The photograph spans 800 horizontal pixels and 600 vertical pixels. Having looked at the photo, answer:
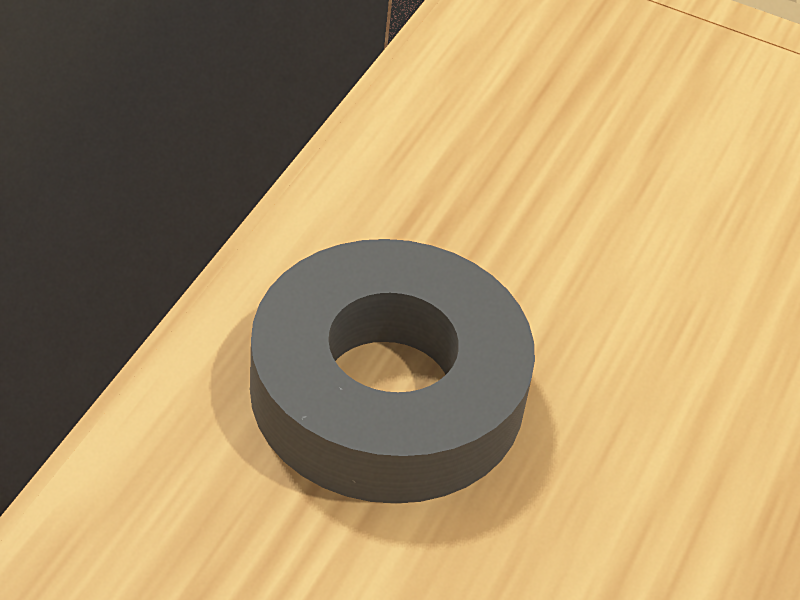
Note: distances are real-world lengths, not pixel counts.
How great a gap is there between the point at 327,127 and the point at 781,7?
66.8 centimetres

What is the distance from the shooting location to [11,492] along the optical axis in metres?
1.010

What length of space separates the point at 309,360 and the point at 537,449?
0.201 feet

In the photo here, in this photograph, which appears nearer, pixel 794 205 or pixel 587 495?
pixel 587 495

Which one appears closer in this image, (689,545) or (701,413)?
(689,545)

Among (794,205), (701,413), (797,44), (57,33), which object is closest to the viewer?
(701,413)

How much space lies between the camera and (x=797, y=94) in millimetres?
503

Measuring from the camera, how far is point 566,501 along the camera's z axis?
0.391m

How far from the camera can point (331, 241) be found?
0.443 m

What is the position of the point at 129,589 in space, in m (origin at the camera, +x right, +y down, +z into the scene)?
(-0.061, 0.065, 0.365)

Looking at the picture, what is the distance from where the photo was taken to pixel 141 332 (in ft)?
3.736

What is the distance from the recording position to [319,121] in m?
1.388

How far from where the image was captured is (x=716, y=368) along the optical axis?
1.391ft

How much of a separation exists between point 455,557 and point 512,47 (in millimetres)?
191

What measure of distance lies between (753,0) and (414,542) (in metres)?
0.771

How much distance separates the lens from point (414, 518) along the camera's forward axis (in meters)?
0.384

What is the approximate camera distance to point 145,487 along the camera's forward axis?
38.4cm

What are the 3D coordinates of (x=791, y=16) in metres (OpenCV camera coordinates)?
(0.257, -0.186, 1.062)

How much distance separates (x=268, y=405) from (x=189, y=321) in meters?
0.046

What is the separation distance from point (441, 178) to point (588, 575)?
0.135 meters

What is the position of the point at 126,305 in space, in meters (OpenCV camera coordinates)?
(-0.185, 0.004, 1.093)

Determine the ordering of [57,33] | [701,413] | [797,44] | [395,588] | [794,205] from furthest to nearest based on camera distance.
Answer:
[57,33] > [797,44] > [794,205] > [701,413] > [395,588]
